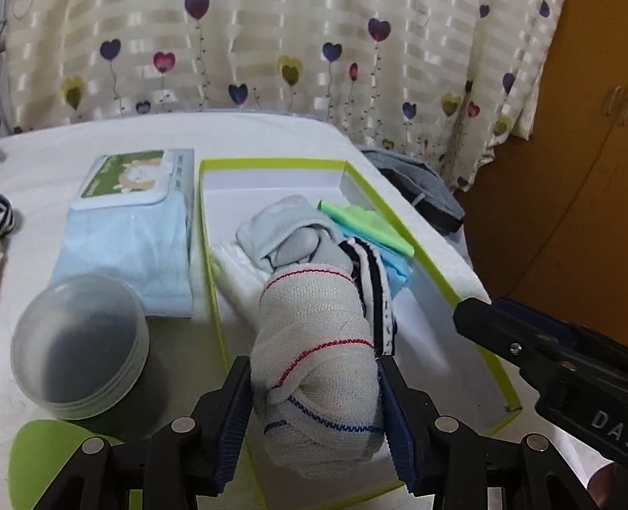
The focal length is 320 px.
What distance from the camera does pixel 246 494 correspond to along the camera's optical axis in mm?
117

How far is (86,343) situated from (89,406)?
1.12 inches

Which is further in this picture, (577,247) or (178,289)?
(577,247)

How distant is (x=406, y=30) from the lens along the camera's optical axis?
614 millimetres

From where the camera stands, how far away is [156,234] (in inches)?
6.17

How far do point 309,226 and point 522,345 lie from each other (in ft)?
0.430

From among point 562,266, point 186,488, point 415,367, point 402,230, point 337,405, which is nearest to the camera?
point 186,488

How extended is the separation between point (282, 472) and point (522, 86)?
1.001 m

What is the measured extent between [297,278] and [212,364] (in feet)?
0.286

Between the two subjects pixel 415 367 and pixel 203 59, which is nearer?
pixel 415 367

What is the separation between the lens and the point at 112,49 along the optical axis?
16.67 inches

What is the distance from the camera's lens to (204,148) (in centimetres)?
36.2

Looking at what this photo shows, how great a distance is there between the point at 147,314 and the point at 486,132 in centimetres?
93.3

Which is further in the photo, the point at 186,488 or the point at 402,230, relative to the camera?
the point at 402,230

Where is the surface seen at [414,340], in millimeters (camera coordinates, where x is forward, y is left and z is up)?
(206, -70, -59)

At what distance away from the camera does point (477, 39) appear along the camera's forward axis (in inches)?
25.11

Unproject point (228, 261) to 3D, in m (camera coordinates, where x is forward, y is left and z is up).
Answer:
(0.189, 0.052, -0.003)

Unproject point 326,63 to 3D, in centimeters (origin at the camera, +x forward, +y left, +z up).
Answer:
(61.2, -2.7, 42.6)

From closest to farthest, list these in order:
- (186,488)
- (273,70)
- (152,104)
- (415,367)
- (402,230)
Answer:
(186,488) → (415,367) → (402,230) → (152,104) → (273,70)

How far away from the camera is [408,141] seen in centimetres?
83.5

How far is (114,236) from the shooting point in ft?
0.479

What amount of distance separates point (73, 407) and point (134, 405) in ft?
0.198

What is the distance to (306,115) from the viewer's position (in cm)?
71.1
